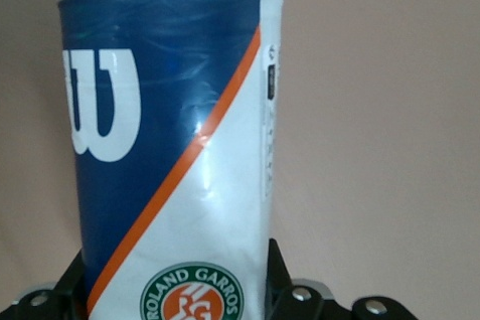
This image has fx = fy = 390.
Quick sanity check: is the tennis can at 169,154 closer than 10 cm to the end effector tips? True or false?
True

